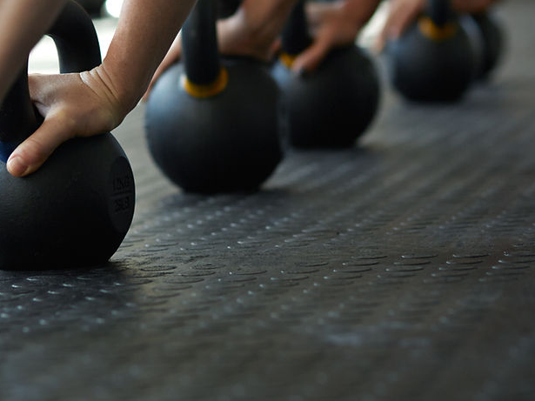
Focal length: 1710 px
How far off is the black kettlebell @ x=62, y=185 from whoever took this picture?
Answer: 1.674 m.
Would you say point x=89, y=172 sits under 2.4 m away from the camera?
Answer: Yep.
